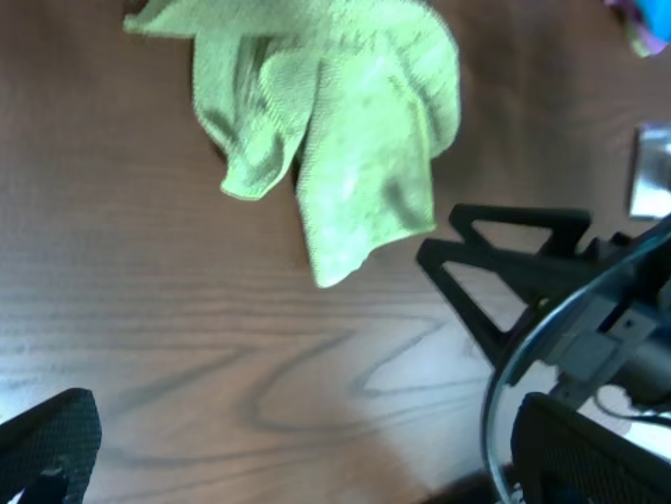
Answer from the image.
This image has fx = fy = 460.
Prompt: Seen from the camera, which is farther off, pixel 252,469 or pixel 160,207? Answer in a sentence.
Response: Comparing how far pixel 252,469 and pixel 160,207 are from the camera, the farther is pixel 252,469.

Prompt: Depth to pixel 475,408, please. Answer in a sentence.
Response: From the viewpoint of this photo, pixel 475,408 is 477mm away.

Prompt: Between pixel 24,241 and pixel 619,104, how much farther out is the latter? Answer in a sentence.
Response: The depth gap between pixel 24,241 and the farther pixel 619,104 is 336mm.

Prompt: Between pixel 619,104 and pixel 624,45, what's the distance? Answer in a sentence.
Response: The real-world distance between pixel 619,104 and pixel 624,45 is approximately 61mm.

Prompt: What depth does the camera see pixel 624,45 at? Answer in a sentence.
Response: The distance between the camera and pixel 624,45 comes out to 499mm.

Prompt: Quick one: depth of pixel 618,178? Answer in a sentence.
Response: Relative to the camera, pixel 618,178 sits at a depth of 567mm.

